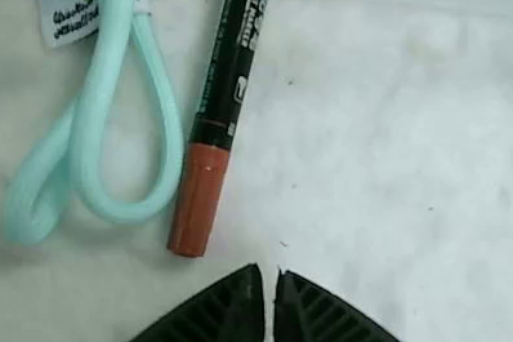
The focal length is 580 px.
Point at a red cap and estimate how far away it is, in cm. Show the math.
Position in the image: (199, 200)
Edge pixels: (183, 256), (210, 145)
Apparent size = √((210 − 183)² + (256 − 145)²) = 114 px
Real size ≈ 2.9 cm
Depth = focal length × real size / apparent size = 580 × 2.9 / 114 = 14.8 cm
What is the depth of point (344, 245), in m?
0.165
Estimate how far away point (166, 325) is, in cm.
11.4
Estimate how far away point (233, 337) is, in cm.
11.5
